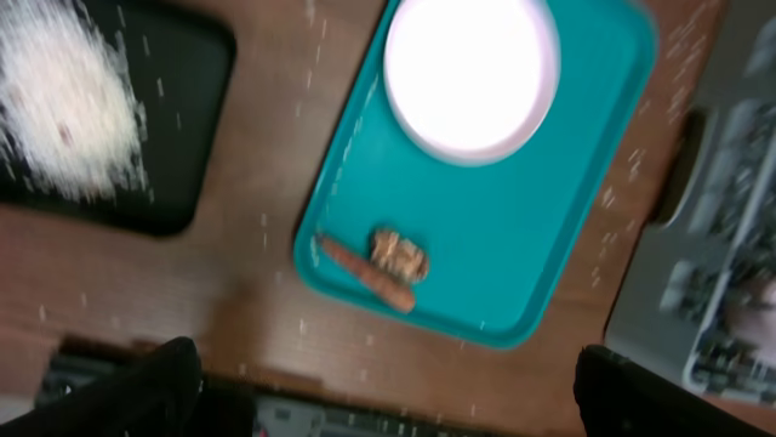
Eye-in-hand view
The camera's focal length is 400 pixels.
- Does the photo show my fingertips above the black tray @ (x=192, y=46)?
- No
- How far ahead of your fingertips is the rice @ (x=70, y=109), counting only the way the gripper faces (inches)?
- 9.9in
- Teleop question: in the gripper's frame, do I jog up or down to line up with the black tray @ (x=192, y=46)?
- Up
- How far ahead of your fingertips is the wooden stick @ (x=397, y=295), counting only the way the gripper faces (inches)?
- 9.9in
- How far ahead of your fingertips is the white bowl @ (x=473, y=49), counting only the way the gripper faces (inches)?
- 14.2in
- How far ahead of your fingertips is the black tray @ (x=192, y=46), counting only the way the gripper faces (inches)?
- 11.5in
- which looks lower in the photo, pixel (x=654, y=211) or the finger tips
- The finger tips
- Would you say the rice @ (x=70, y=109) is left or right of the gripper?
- Left
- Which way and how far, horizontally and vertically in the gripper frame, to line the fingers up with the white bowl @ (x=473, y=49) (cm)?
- Right by 8.4cm and up by 5.2cm
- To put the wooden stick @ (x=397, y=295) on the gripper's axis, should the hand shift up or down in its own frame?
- Down
